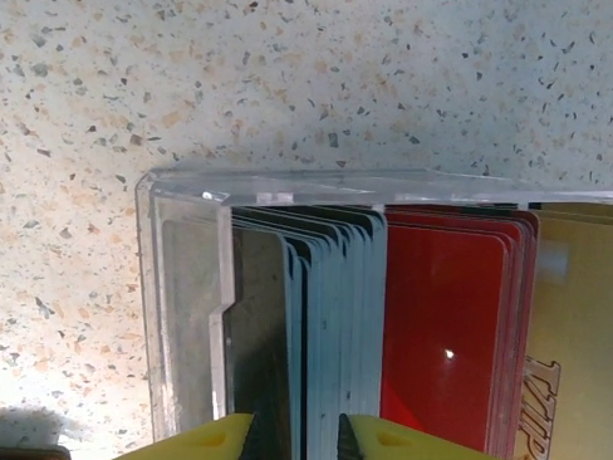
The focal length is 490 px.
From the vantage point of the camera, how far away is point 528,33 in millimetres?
171

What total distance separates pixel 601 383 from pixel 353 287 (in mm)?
56

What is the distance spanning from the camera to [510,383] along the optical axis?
0.367 ft

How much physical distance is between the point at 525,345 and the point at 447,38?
0.101 meters

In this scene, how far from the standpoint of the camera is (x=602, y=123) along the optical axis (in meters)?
0.187

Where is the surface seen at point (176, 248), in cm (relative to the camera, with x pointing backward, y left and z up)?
(-13.0, 3.5, -0.5)

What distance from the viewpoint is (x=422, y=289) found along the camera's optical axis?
11.5 centimetres

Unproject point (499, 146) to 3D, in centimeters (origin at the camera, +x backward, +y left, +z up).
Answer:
(-17.5, -6.7, 2.9)

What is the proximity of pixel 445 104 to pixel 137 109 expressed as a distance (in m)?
0.097

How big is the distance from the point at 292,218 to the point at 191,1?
74 mm

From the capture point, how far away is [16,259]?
5.24 inches

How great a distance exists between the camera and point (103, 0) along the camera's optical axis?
130 mm

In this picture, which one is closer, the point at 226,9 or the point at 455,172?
the point at 226,9

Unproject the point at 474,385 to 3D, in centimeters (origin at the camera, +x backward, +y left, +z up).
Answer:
(-11.1, -3.8, -3.5)

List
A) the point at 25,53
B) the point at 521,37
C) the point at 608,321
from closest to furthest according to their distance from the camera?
the point at 608,321
the point at 25,53
the point at 521,37

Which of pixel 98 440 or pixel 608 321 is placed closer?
pixel 608 321

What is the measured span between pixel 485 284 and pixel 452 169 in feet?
0.237

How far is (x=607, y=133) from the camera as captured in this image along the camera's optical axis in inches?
7.41

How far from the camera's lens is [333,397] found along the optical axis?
0.103m

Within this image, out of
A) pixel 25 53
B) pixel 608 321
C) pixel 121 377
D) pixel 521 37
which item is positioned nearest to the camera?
pixel 608 321

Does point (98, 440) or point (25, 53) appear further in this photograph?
point (98, 440)

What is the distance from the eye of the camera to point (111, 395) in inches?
5.79

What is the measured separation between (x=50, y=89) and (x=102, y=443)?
106 mm
